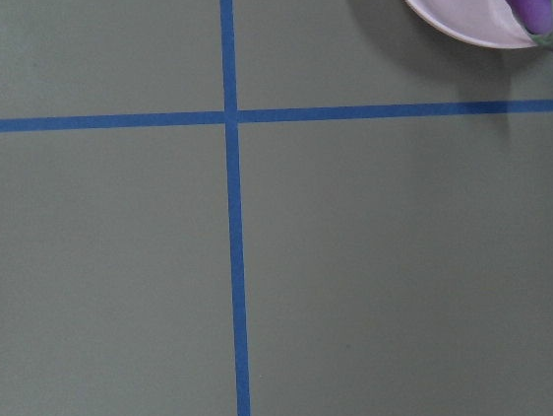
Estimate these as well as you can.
Query: Give the depth of the spot at x=473, y=337 relative to the camera. Answer in centimetres.
Result: Approximately 36.1 centimetres.
Query: Can you tell how far the spot at x=144, y=355 is from the camera (centimetres)?
Result: About 35.3 centimetres.
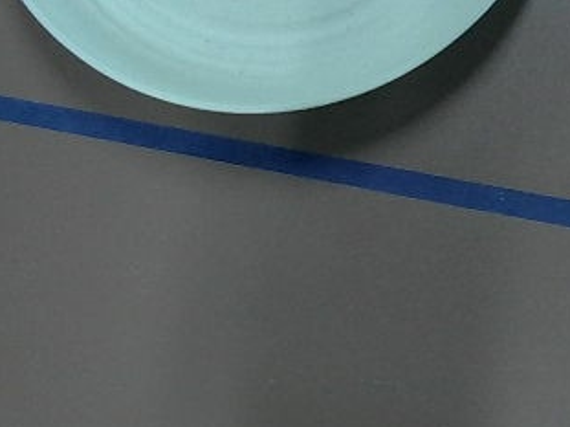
Query: Give the depth of the spot at x=297, y=52 relative to the camera. Answer in centimetres.
Result: Approximately 32.3 centimetres.
Query: Can you tell how far the spot at x=52, y=13 is from the camera (centimetres)?
Result: About 32.8 centimetres.
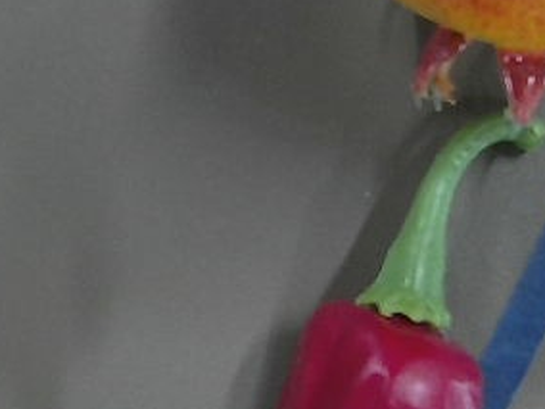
Query: Give the depth of the spot at x=18, y=342 relative to the camera. Answer in centimetres.
Result: Approximately 19.3 centimetres.
Query: Can you tell how far the spot at x=499, y=133 is from the camera (centimetres)?
Result: About 18.0 centimetres.
